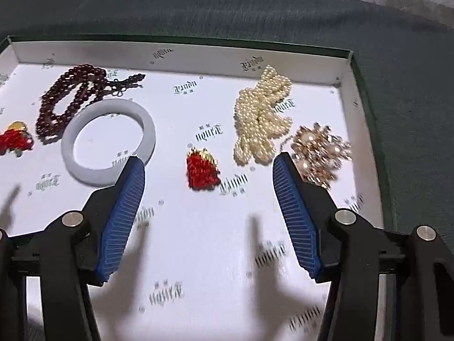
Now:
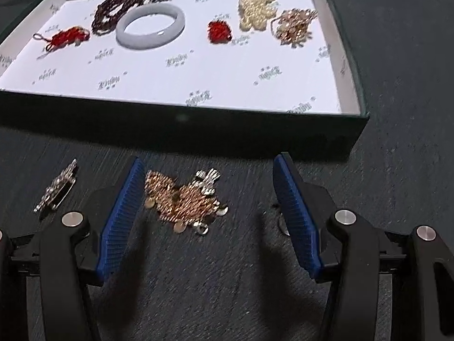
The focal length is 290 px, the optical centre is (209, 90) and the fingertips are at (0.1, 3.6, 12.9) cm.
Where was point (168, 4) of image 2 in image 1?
[134, 101]
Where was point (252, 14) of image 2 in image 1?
[253, 134]
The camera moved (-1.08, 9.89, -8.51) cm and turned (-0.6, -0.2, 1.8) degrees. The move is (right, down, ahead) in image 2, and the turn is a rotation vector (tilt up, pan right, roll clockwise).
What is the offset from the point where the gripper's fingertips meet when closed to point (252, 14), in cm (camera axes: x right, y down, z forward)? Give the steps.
Match in image 1: (253, 134)
Lens distortion: small
Without the rotation = (253, 134) rotated by (0.6, 0.2, -1.8) degrees = (255, 130)
Shift in y = 130 - 14 = 116 px
Pixels from centre = 130 - 90 = 40 px
Depth = (focal length * move down - pixels from centre * move ahead) / shift = (290 * 9.89 - 40 * (-8.51)) / 116 = (2868.1 - (-340.4)) / 116 = 3208.5 / 116 = 27.7 cm
Right of the camera: about 4.2 cm
Down from the camera: about -7.5 cm
From the fingertips = (right, down, depth) - fingertips = (4.2, -7.5, 27.7) - (0.1, 3.6, 12.9) = (4.1, -11.1, 14.8) cm
Between the fingers? no
